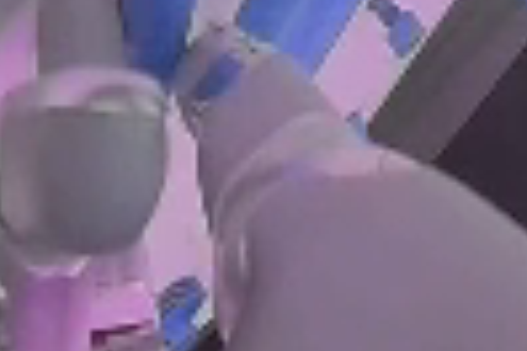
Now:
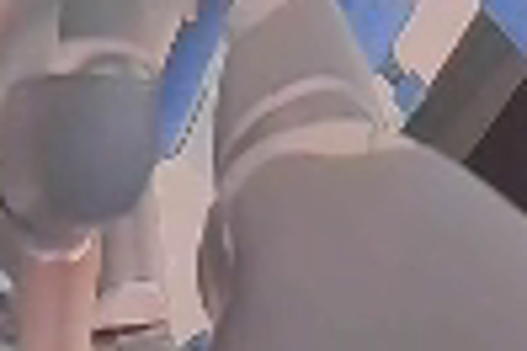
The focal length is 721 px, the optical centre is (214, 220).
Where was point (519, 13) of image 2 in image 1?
out of view
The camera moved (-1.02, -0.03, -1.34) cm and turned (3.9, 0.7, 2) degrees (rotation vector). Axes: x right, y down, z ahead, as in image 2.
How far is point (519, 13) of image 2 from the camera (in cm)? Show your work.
Match in image 1: out of view, so can't triangulate
Depth: about 25.0 cm
